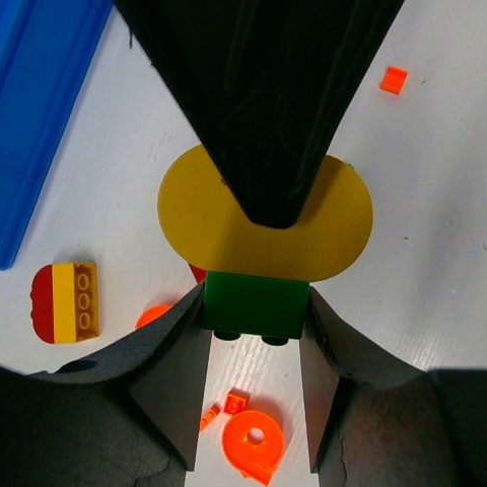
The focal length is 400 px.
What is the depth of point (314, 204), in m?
0.116
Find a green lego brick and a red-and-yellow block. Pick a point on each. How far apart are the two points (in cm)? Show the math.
Green lego brick: pixel (265, 306), depth ≈ 12.4 cm
Red-and-yellow block: pixel (64, 288), depth ≈ 31.5 cm
Difference across the image ≈ 16.4 cm
Depth difference = 31.5 - 12.4 = 19.1 cm
Total distance = sqrt(difference across the image^2 + depth difference^2) = sqrt(16.4^2 + 19.1^2) = 25.2 cm
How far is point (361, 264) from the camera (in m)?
0.310
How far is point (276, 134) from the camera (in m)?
0.087
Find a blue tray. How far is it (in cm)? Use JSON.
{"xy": [19, 53], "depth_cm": 28.9}
